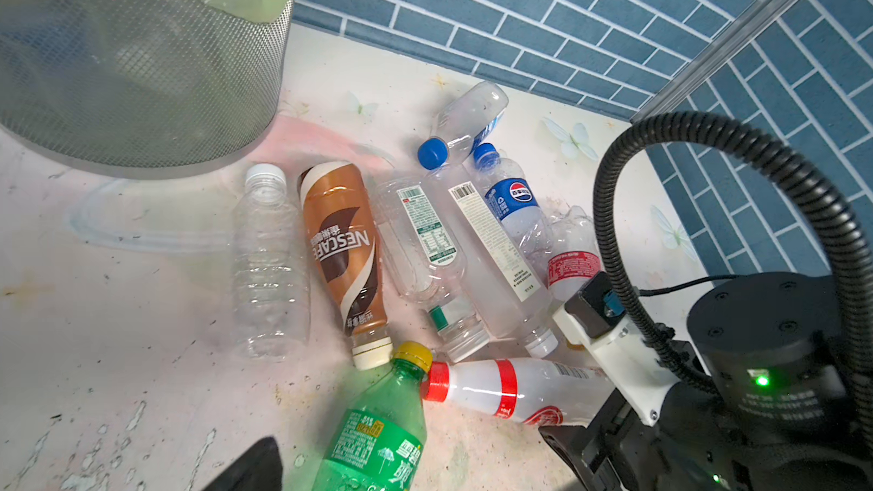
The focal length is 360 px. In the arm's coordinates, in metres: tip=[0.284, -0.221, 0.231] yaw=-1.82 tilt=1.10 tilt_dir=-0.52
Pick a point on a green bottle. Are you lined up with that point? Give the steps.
Green bottle: pixel (361, 486)
Going straight down, the gripper lands at: (321, 477)
Offset right in the picture ≈ 0.022 m
Offset up in the picture ≈ -0.005 m
Picture right, in the arm's axes = (cos(yaw), sin(yaw)) = (cos(-1.82), sin(-1.82)) = (-0.247, -0.969)
Picture up, in the arm's axes = (-sin(yaw), cos(yaw)) = (0.969, -0.247)
Move = offset right × picture right + offset up × picture up = 0.022 × (-0.247, -0.969) + (-0.005) × (0.969, -0.247) = (-0.010, -0.020) m
Target = tip + move = (0.284, -0.221) + (-0.010, -0.020) = (0.274, -0.241) m
Distance to move = √((-0.010)² + (-0.020)²) = 0.022 m
Lined up (within 0.02 m)? 0.022 ≥ 0.02, so no
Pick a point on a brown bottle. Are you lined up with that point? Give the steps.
Brown bottle: pixel (332, 192)
Going straight down, the gripper lands at: (321, 477)
Offset right in the picture ≈ -0.030 m, after correcting for the viewing angle (in raw pixels, the point is right of the landing spot)
Offset up in the picture ≈ 0.188 m
Picture right, in the arm's axes = (cos(yaw), sin(yaw)) = (cos(-1.82), sin(-1.82)) = (-0.247, -0.969)
Picture up, in the arm's axes = (-sin(yaw), cos(yaw)) = (0.969, -0.247)
Move = offset right × picture right + offset up × picture up = -0.030 × (-0.247, -0.969) + 0.188 × (0.969, -0.247) = (0.190, -0.017) m
Target = tip + move = (0.284, -0.221) + (0.190, -0.017) = (0.474, -0.238) m
Distance to move = √(0.190² + (-0.017)²) = 0.191 m
Lined up (within 0.02 m)? 0.191 ≥ 0.02, so no
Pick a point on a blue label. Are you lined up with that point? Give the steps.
Blue label: pixel (510, 194)
Going straight down, the gripper lands at: (321, 477)
Offset right in the picture ≈ 0.156 m
Offset up in the picture ≈ 0.255 m
Picture right, in the arm's axes = (cos(yaw), sin(yaw)) = (cos(-1.82), sin(-1.82)) = (-0.247, -0.969)
Picture up, in the arm's axes = (-sin(yaw), cos(yaw)) = (0.969, -0.247)
Move = offset right × picture right + offset up × picture up = 0.156 × (-0.247, -0.969) + 0.255 × (0.969, -0.247) = (0.209, -0.214) m
Target = tip + move = (0.284, -0.221) + (0.209, -0.214) = (0.493, -0.435) m
Distance to move = √(0.209² + (-0.214)²) = 0.299 m
Lined up (within 0.02 m)? 0.299 ≥ 0.02, so no
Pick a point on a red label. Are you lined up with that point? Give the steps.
Red label: pixel (510, 384)
Going straight down, the gripper lands at: (321, 477)
Offset right in the picture ≈ 0.132 m
Offset up in the picture ≈ 0.059 m
Picture right, in the arm's axes = (cos(yaw), sin(yaw)) = (cos(-1.82), sin(-1.82)) = (-0.247, -0.969)
Picture up, in the arm's axes = (-sin(yaw), cos(yaw)) = (0.969, -0.247)
Move = offset right × picture right + offset up × picture up = 0.132 × (-0.247, -0.969) + 0.059 × (0.969, -0.247) = (0.025, -0.142) m
Target = tip + move = (0.284, -0.221) + (0.025, -0.142) = (0.309, -0.363) m
Distance to move = √(0.025² + (-0.142)²) = 0.144 m
Lined up (within 0.02 m)? 0.144 ≥ 0.02, so no
